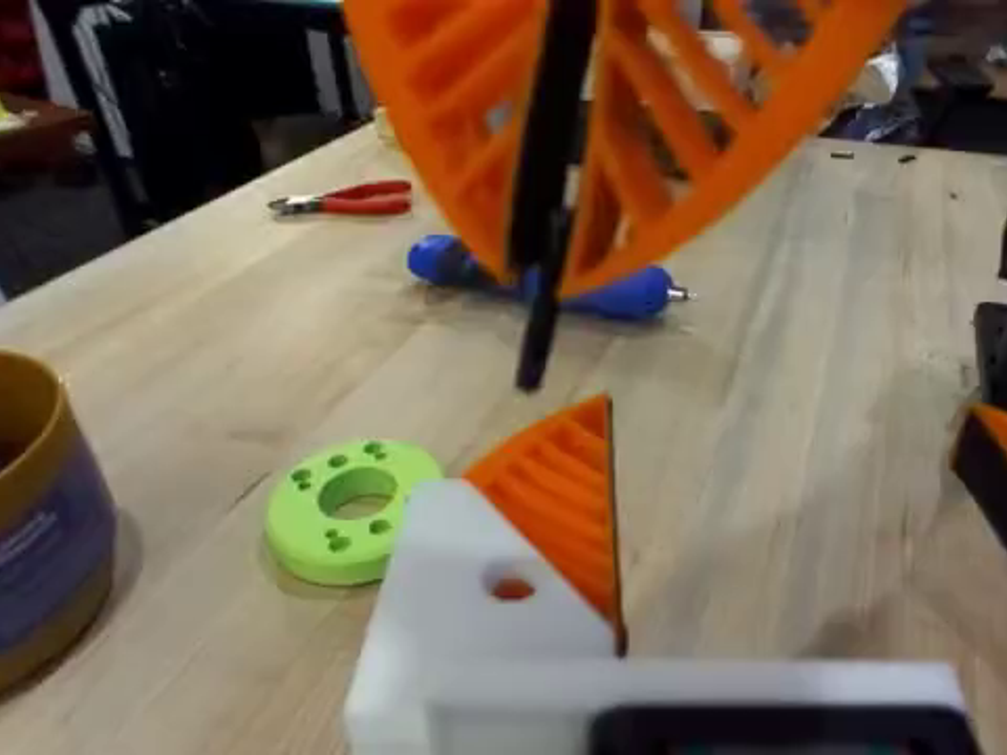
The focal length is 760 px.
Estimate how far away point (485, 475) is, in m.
0.14
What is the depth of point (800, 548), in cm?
38.1
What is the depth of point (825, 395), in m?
0.49
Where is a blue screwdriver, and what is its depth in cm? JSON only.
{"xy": [447, 265], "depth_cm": 58.4}
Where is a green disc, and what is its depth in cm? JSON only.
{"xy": [353, 504], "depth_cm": 39.9}
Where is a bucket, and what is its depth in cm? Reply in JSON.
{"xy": [26, 523], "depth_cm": 28.8}
